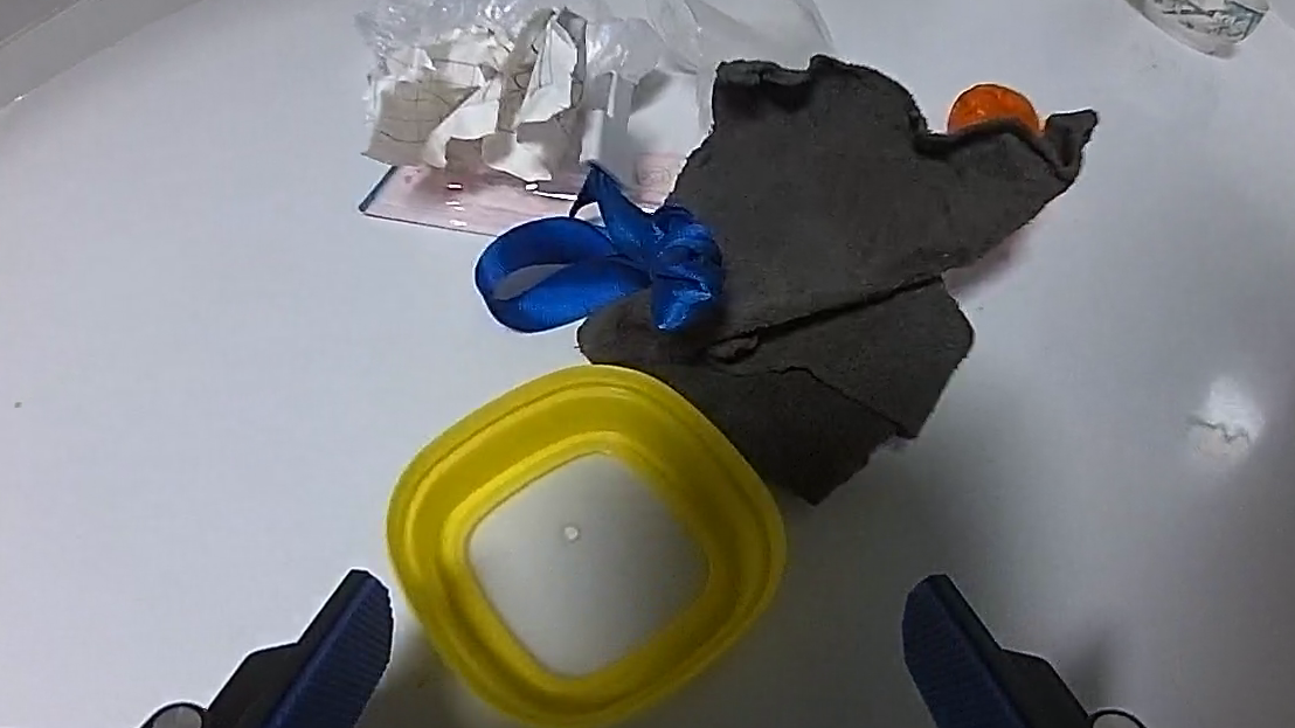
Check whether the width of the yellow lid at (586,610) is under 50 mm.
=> No
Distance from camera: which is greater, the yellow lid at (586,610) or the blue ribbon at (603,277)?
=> The more distant is the blue ribbon.
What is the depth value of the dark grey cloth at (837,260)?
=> 160 mm, roughly.
